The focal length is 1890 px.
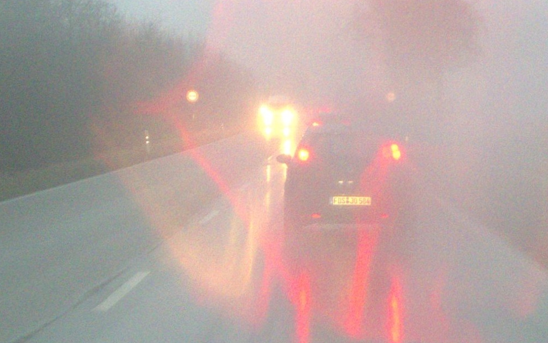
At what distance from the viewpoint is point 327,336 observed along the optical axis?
74.6ft

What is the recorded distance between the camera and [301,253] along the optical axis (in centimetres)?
2252

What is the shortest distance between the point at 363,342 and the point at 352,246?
1.14 meters

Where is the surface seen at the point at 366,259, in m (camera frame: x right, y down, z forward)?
(1.11, 1.05, 22.62)

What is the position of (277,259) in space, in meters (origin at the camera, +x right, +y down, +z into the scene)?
(0.04, 1.03, 22.54)

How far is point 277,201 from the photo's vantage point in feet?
74.2

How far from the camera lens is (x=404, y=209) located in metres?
22.6

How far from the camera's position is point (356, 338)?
74.2 feet

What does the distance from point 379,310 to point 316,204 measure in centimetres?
147

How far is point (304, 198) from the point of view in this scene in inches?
890

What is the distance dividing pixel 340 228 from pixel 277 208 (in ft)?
2.59

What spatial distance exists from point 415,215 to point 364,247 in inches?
28.0

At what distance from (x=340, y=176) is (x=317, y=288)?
4.46 ft

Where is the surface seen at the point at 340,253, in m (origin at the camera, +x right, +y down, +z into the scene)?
(0.79, 0.97, 22.59)

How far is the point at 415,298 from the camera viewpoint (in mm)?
22559

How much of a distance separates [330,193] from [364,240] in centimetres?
70

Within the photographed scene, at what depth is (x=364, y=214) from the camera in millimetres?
22598

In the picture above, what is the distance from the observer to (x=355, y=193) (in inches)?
890
